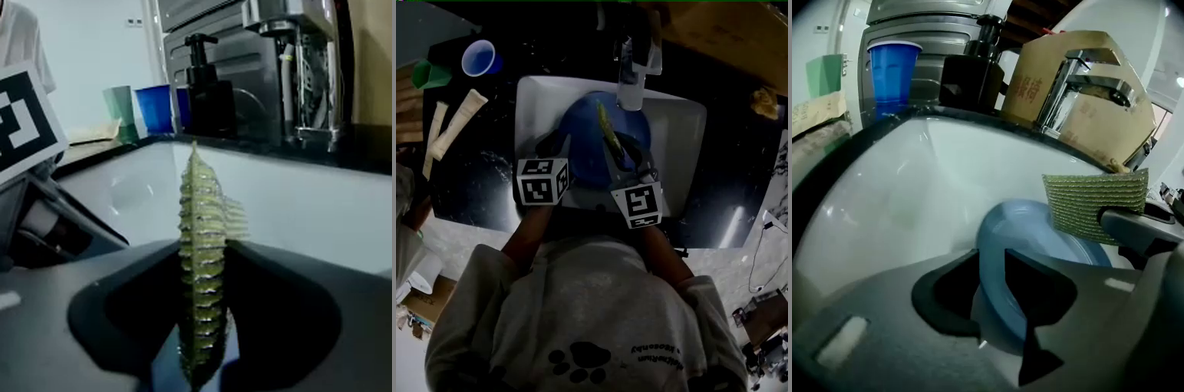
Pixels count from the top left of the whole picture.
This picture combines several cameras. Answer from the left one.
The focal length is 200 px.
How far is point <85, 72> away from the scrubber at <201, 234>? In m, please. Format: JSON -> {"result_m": 2.187}
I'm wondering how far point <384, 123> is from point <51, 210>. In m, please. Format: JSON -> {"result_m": 0.340}
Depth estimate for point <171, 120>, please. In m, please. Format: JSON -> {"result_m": 0.343}
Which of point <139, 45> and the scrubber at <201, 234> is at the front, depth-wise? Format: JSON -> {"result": "scrubber at <201, 234>"}
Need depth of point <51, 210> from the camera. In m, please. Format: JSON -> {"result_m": 0.129}
